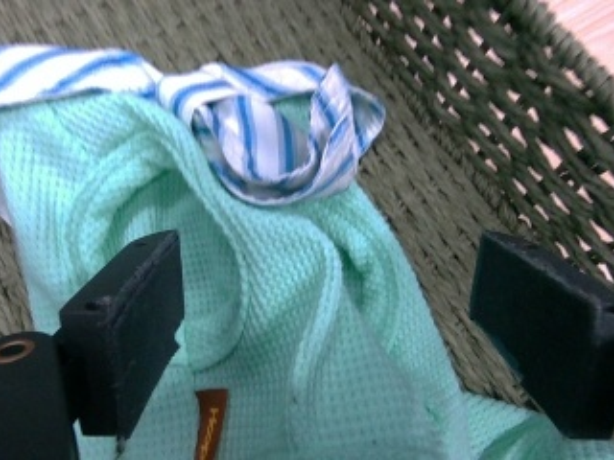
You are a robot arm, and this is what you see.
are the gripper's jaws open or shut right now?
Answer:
the jaws are open, with a wide gap between them.
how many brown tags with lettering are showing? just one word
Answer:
one
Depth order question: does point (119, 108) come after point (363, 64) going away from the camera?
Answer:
no
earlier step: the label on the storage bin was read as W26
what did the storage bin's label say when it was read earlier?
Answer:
it said W26
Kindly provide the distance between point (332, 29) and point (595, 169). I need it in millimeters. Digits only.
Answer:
122
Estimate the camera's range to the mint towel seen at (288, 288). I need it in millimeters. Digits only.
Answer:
119
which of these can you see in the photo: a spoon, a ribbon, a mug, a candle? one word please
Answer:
ribbon
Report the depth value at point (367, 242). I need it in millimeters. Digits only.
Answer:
144
